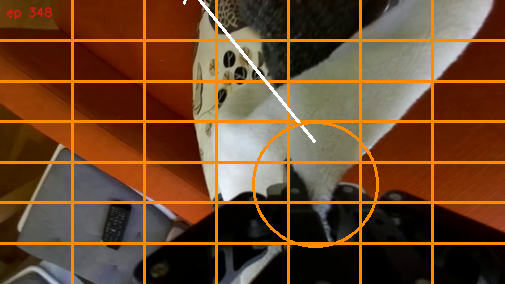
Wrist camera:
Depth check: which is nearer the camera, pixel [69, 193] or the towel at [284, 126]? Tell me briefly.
Closer: the towel at [284, 126]
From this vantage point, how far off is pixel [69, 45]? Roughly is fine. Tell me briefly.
Close to 64 cm.
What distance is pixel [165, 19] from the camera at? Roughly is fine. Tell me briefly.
It's about 63 cm away.
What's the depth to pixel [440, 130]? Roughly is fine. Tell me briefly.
The depth is 31 cm.
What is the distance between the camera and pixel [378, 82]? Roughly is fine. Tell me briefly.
14 cm.
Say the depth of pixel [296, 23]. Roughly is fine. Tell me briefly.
Its depth is about 18 cm.
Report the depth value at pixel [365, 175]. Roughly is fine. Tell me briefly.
Pixel [365, 175] sits about 35 cm away.
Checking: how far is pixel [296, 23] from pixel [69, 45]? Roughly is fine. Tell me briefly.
Around 65 cm, point to point.
